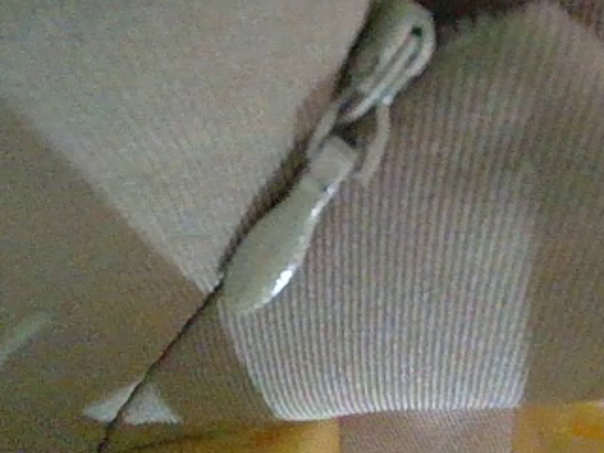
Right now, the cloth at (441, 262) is 3.8 centimeters from the gripper tips.
